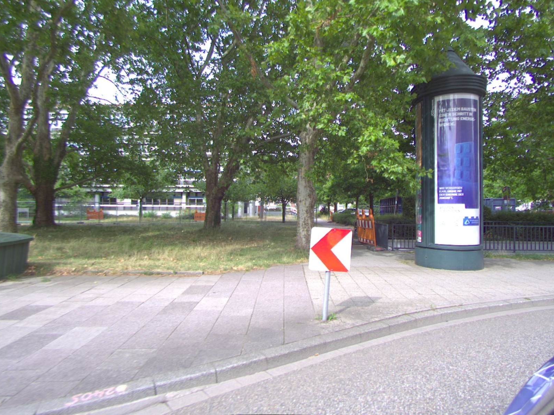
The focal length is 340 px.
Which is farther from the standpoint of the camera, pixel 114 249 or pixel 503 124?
pixel 503 124

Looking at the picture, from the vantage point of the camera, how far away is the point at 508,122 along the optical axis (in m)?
13.7

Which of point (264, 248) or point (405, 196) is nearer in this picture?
point (264, 248)

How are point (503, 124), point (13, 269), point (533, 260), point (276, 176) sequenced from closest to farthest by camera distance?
point (13, 269) < point (533, 260) < point (503, 124) < point (276, 176)

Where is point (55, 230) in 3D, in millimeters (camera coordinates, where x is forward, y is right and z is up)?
(19022, -12444, -1226)

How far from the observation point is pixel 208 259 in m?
8.54

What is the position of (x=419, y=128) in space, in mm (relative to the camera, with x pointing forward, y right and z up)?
(8717, 3595, 1918)

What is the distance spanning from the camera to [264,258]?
27.7 ft

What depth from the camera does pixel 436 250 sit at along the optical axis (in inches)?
324

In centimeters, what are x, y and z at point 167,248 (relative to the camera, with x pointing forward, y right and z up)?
(1136, -365, -131)

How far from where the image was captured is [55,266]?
6917mm

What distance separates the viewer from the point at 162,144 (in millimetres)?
14166

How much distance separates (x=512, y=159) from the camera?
16448mm

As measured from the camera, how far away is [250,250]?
10.8m

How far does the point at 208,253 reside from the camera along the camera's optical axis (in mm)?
9448

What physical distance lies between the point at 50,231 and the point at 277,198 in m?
20.1

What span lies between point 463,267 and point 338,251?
3.93 meters

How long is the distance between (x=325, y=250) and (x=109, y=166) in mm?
16956

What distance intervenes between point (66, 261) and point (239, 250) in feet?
16.1

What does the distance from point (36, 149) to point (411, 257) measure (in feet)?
70.2

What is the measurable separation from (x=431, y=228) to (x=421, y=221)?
0.39 metres

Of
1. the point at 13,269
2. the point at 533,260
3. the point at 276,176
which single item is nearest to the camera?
the point at 13,269
